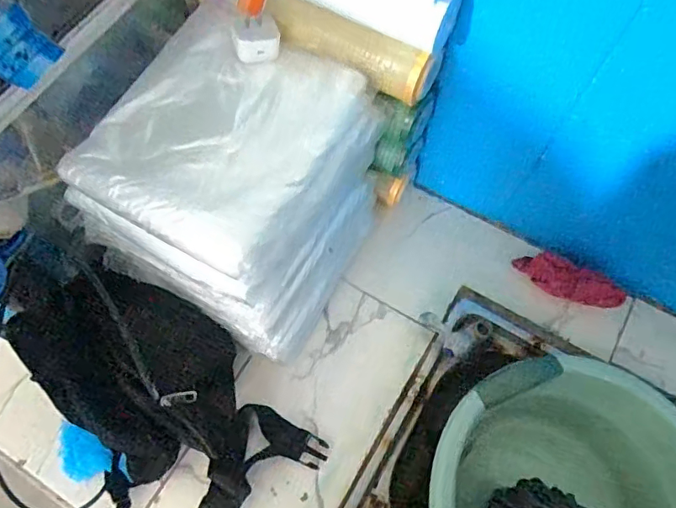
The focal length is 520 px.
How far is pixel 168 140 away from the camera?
49.7cm

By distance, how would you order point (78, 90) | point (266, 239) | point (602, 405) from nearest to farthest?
point (266, 239) < point (78, 90) < point (602, 405)

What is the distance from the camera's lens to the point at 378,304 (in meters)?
0.690

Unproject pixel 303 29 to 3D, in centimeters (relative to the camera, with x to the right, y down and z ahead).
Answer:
(-3.5, -23.3, 53.5)

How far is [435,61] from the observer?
52.2 centimetres

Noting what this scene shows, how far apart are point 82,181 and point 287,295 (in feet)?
0.767

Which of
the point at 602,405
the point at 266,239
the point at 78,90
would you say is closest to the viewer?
the point at 266,239

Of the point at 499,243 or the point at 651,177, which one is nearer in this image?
the point at 651,177

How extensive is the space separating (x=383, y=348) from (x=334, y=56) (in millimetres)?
359

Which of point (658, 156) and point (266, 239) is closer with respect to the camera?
point (266, 239)

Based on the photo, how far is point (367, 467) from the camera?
0.614 m

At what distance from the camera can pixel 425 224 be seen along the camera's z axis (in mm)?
727

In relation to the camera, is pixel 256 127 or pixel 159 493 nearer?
pixel 256 127

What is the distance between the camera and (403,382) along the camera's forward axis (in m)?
0.647

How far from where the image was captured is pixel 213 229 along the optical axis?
472mm

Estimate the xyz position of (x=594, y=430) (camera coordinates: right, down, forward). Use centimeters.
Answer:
(33.8, 23.2, 68.0)

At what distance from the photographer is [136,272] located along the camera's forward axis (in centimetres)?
61.4

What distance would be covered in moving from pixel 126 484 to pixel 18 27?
1.541ft

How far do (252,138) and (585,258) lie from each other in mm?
444

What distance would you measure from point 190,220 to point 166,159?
0.069 meters

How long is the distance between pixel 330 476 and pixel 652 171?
506 millimetres

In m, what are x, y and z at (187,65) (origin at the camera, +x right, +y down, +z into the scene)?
(-0.151, -0.189, 0.518)

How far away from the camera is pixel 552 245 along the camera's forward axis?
2.216ft
